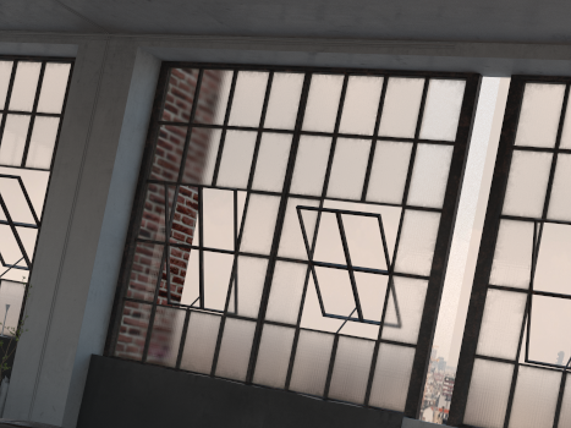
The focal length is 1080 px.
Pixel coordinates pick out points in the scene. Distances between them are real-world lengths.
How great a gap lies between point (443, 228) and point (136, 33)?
2806 millimetres

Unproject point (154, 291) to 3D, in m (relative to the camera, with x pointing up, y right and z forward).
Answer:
(-0.57, -0.96, 8.05)

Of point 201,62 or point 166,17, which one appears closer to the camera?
point 166,17

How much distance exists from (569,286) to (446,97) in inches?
61.2

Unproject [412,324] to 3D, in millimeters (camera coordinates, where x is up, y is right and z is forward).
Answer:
(-714, 824, 6977)

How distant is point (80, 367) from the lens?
26.0 feet

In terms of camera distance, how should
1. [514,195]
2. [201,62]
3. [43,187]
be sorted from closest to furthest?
[514,195], [201,62], [43,187]

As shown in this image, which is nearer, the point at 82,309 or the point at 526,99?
the point at 526,99

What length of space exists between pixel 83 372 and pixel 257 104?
2.32 m

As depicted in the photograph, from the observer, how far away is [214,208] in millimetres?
7824

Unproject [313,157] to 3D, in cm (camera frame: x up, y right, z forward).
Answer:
(39, 20, 764)

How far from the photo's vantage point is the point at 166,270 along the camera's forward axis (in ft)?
26.6

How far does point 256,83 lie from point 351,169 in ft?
3.48

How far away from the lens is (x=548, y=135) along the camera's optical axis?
269 inches

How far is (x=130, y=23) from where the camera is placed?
26.3 feet

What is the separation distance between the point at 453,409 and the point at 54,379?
2.99 m

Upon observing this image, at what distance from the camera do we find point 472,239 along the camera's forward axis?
35.9 meters

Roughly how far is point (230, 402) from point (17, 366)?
1.79 metres

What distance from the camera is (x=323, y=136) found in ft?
25.1

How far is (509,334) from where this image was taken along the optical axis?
6643 millimetres

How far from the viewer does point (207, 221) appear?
25.8 ft

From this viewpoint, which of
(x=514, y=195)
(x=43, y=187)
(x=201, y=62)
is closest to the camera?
(x=514, y=195)

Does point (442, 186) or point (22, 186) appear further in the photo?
point (22, 186)
